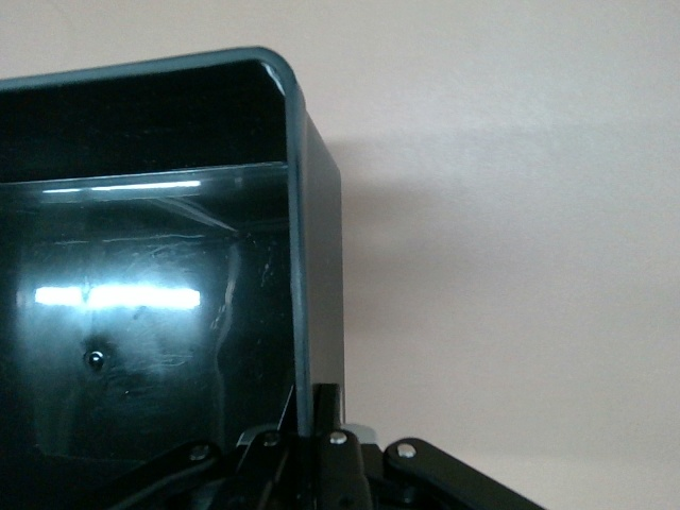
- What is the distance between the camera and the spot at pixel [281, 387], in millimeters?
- 229mm
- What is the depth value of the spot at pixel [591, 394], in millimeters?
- 330mm
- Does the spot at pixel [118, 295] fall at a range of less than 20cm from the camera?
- no
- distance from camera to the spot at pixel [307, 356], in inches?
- 4.8in
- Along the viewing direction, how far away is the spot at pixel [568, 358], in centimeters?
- 32.7cm
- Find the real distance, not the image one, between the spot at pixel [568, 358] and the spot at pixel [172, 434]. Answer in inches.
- 11.6in
